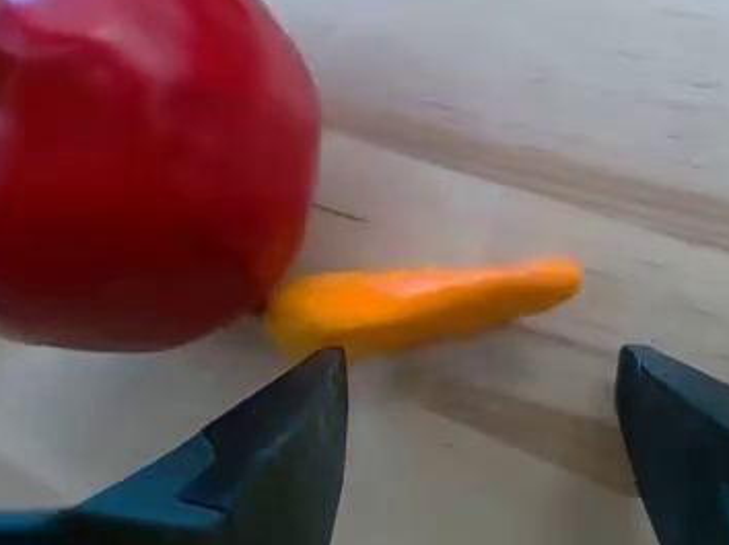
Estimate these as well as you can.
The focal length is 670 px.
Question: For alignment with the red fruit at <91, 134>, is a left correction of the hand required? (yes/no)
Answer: yes

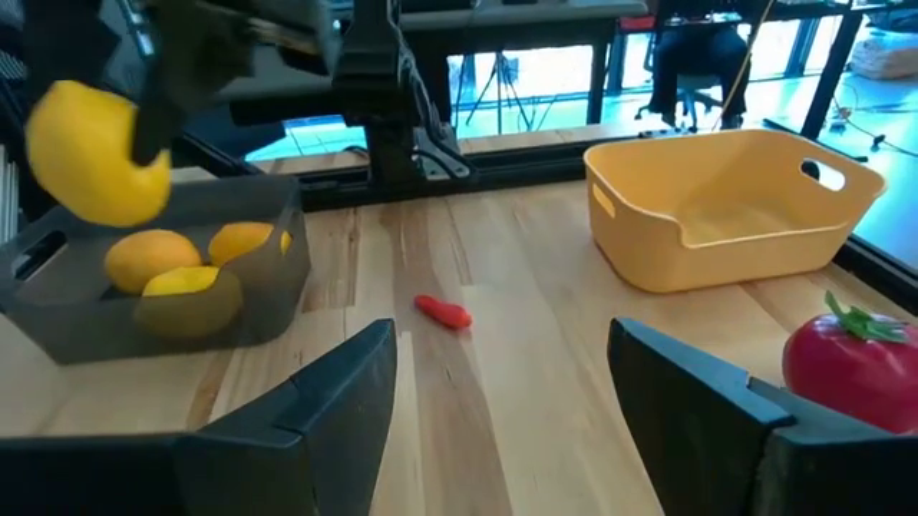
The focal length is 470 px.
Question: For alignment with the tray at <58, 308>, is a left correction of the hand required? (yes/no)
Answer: yes

